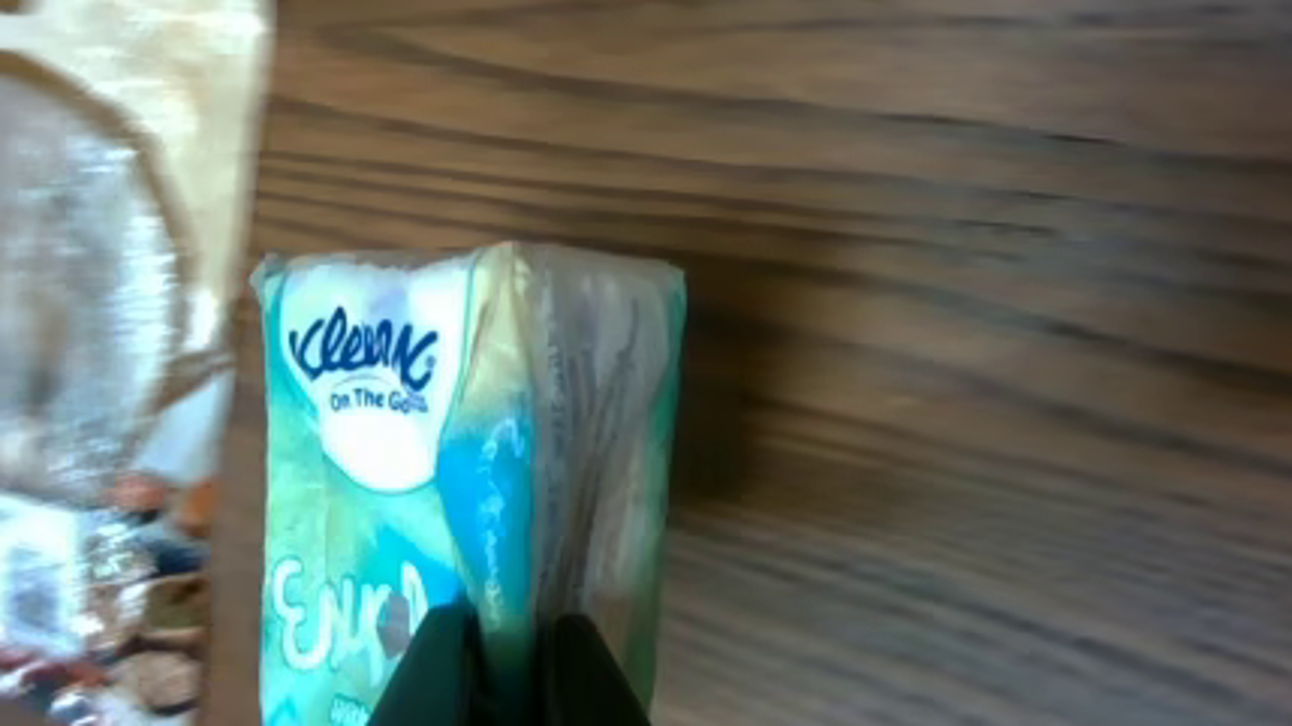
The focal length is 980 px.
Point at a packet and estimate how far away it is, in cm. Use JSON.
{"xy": [471, 369], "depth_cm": 9.8}
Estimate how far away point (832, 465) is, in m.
0.14
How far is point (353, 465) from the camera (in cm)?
10.9
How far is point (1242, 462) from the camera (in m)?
0.11
